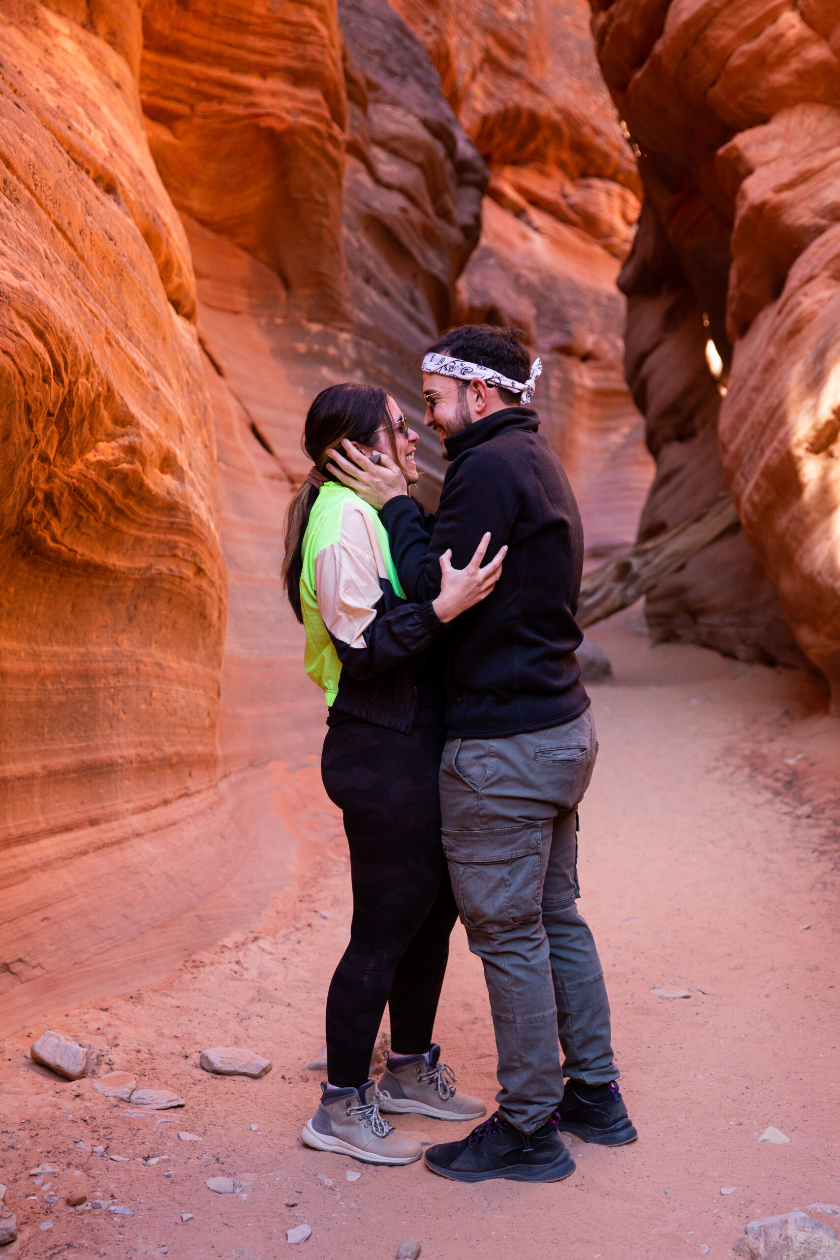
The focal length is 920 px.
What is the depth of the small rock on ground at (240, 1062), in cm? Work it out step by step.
Edge pixels: (200, 1057), (272, 1065)
True span ≈ 21.2 cm
Apparent span = √((272 − 200)² + (1065 − 1057)²) = 72 px
Depth = focal length × true span ÷ apparent span = 920 × 21.2 ÷ 72 = 270.9 cm
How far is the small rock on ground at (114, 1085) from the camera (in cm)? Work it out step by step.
Edge pixels: (93, 1081), (135, 1088)
True span ≈ 11.3 cm
Apparent span = √((135 − 93)² + (1088 − 1081)²) = 43 px
Depth = focal length × true span ÷ apparent span = 920 × 11.3 ÷ 43 = 241.8 cm
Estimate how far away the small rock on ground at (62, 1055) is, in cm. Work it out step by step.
Edge pixels: (33, 1043), (85, 1071)
True span ≈ 16.1 cm
Apparent span = √((85 − 33)² + (1071 − 1043)²) = 59 px
Depth = focal length × true span ÷ apparent span = 920 × 16.1 ÷ 59 = 251.1 cm
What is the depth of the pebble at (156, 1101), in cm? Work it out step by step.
Edge pixels: (129, 1098), (184, 1101)
True span ≈ 14.4 cm
Apparent span = √((184 − 129)² + (1101 − 1098)²) = 55 px
Depth = focal length × true span ÷ apparent span = 920 × 14.4 ÷ 55 = 240.9 cm
